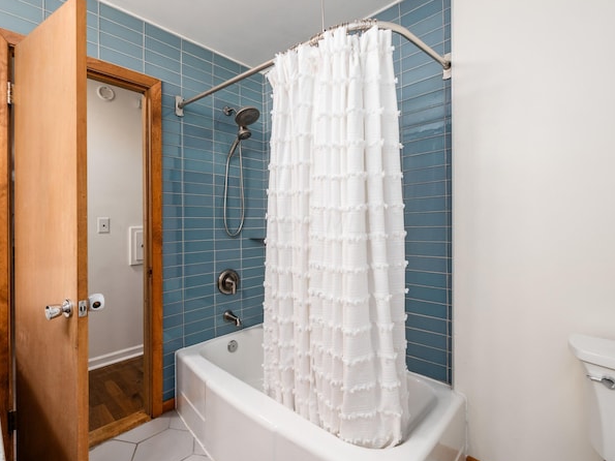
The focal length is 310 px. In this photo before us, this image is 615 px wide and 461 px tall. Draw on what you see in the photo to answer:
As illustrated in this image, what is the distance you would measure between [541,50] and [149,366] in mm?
2529

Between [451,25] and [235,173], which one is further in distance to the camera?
[235,173]

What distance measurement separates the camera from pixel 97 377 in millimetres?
2449

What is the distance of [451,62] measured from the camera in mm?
1446

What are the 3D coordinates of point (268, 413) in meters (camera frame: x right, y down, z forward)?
(-0.16, 0.73, 1.25)

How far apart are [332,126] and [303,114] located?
0.55 ft

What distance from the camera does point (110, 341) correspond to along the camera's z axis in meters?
2.66

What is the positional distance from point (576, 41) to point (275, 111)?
1164 mm

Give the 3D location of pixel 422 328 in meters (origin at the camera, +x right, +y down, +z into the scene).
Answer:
(0.61, 0.52, 1.64)

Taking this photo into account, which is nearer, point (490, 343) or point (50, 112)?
point (50, 112)

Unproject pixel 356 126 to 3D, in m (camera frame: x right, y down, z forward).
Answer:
(0.17, -0.36, 1.05)

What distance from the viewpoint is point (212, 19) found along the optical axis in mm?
1777

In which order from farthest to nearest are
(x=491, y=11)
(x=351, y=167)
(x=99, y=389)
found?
(x=99, y=389), (x=491, y=11), (x=351, y=167)

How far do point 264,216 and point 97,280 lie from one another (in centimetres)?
148

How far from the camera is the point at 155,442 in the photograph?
168 cm

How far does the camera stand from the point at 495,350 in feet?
4.41

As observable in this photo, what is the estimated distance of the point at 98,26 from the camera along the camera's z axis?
161 centimetres

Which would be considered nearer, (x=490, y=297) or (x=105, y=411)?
(x=490, y=297)

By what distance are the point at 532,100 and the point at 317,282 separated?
3.71ft

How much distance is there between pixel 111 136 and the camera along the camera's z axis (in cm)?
257

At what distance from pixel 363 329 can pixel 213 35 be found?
6.50 ft

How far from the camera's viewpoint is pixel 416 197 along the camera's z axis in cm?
164

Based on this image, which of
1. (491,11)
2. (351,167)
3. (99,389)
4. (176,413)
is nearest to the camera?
(351,167)
